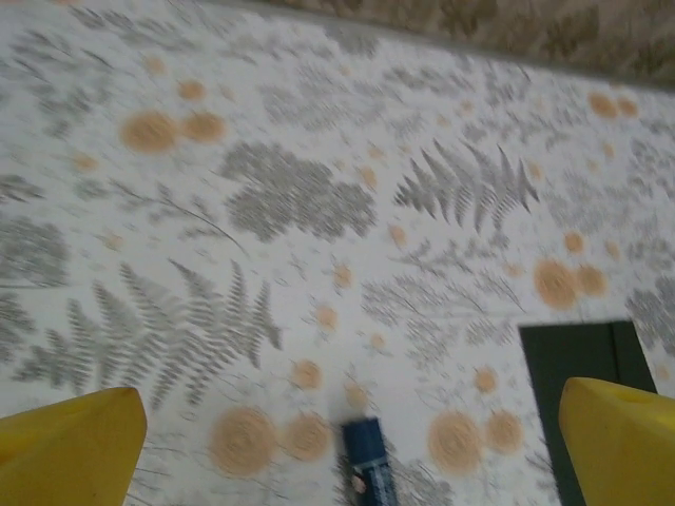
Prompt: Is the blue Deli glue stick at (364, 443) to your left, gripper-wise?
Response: No

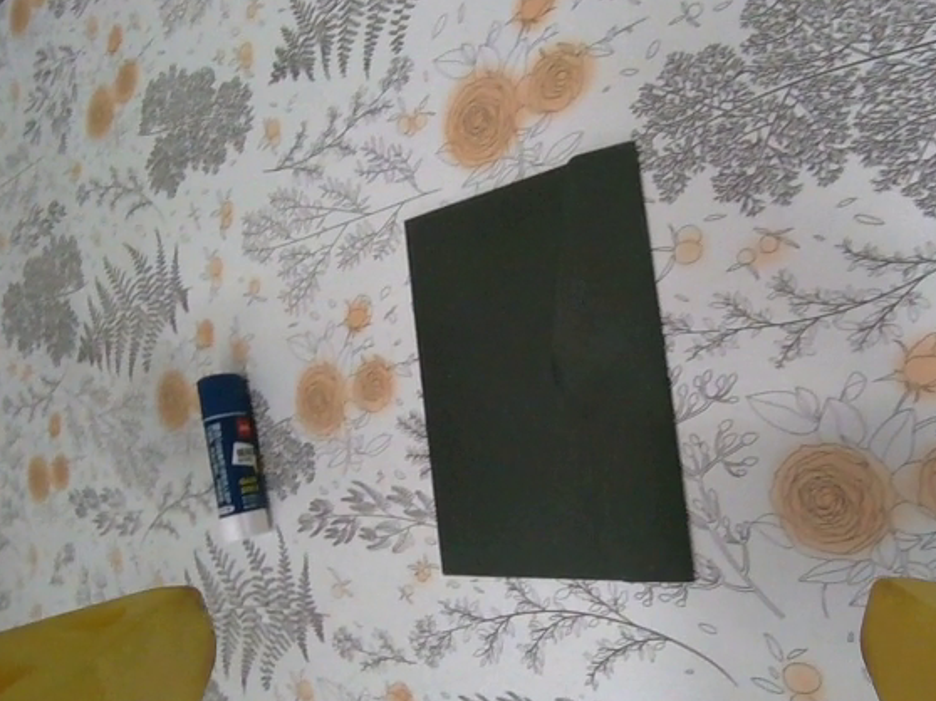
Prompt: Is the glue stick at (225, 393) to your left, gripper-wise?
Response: Yes

